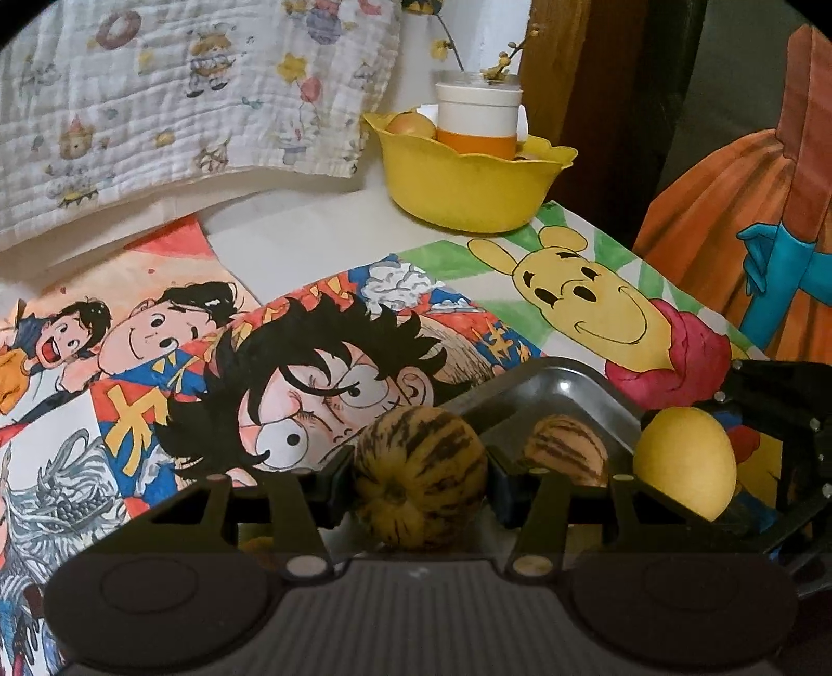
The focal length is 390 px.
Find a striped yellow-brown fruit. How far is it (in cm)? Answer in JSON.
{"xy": [416, 499], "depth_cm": 11.3}
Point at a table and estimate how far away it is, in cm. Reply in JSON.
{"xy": [322, 234], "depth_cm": 34.4}
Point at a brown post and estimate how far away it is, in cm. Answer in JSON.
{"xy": [567, 78], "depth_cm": 34.4}
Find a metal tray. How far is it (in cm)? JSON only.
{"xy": [572, 385], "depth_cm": 22.8}
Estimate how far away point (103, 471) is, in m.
0.149
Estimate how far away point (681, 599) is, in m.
0.040
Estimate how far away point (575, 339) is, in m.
0.277
